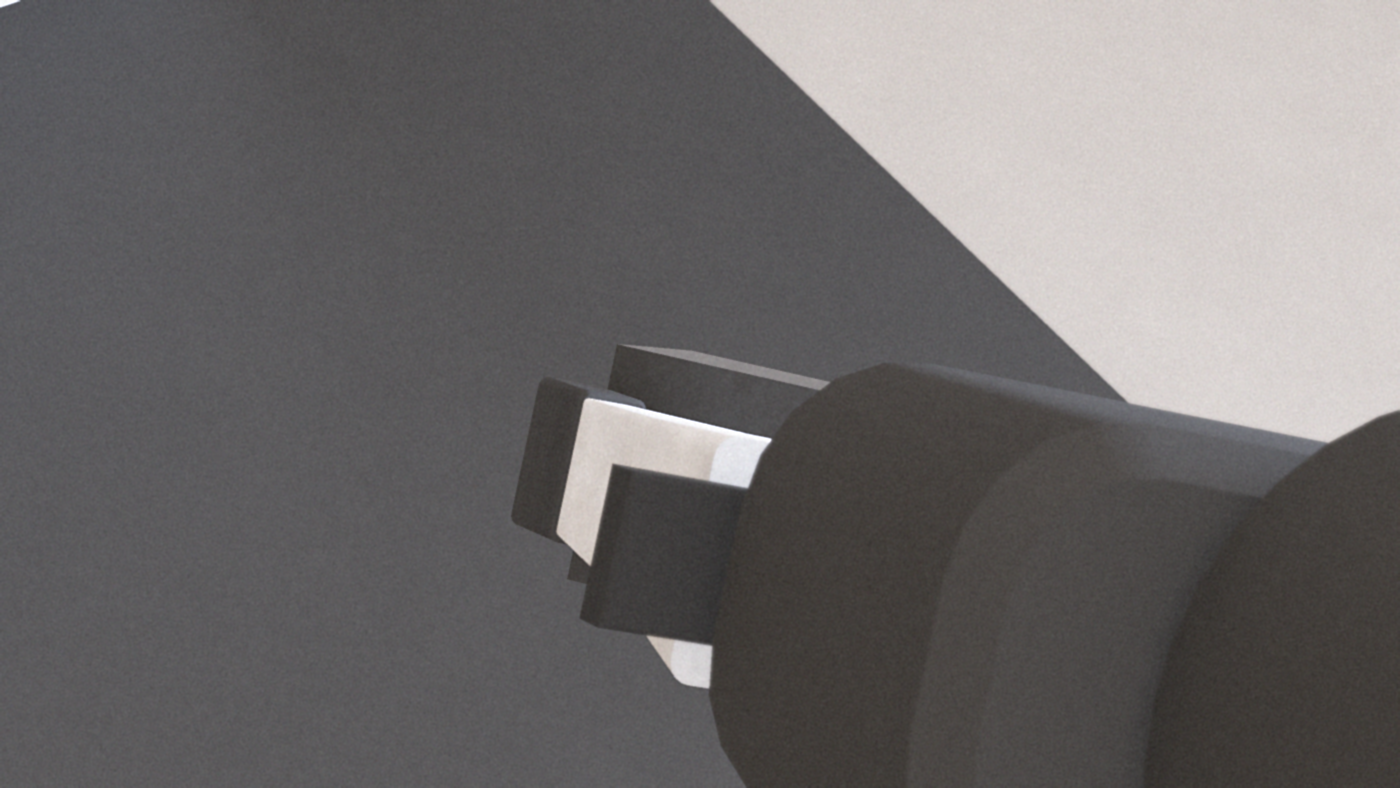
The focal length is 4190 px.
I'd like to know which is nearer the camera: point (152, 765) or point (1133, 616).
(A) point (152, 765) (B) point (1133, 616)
B

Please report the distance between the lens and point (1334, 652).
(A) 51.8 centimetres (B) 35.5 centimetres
B

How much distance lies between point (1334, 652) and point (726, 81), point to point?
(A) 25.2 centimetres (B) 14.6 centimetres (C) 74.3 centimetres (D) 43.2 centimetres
C

